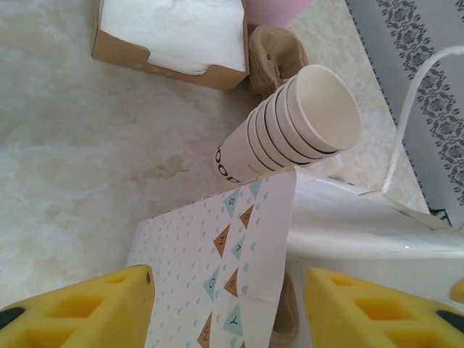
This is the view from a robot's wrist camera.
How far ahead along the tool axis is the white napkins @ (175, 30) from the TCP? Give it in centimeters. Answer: Approximately 36.2 cm
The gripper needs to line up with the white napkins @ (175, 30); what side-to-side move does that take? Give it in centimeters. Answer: Left: 7.4 cm
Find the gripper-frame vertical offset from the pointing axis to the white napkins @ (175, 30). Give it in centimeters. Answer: Up: 8.2 cm
